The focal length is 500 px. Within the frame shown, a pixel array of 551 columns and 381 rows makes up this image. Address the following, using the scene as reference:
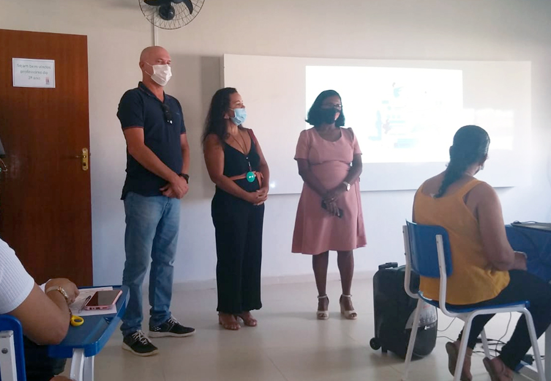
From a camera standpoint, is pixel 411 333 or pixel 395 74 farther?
pixel 395 74

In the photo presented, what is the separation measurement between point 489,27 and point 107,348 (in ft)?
13.8

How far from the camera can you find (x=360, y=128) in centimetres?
434

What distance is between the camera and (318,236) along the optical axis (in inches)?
125

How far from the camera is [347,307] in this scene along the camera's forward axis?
10.5 ft

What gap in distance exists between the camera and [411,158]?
4.46 metres

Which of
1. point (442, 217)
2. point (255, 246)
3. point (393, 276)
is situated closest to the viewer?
point (442, 217)

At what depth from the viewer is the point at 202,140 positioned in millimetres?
3023

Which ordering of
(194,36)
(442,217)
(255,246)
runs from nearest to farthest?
(442,217) → (255,246) → (194,36)

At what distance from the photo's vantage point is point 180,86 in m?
3.93

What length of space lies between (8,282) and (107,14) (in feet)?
10.2

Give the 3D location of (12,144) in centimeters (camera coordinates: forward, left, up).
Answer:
(343, 182, 32)

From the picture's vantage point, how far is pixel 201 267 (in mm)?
4039

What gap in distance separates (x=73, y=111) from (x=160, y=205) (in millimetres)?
1319

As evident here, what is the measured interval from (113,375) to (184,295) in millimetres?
1466

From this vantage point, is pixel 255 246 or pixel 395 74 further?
pixel 395 74

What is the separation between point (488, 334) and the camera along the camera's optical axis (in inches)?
112

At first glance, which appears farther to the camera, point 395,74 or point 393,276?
point 395,74

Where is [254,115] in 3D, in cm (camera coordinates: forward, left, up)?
(405, 17, 61)

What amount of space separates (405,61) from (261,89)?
135 cm

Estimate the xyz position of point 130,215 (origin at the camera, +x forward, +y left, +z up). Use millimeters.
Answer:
(2633, 767, -133)

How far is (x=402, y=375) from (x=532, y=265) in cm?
78

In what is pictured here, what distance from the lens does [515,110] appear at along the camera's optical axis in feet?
15.3
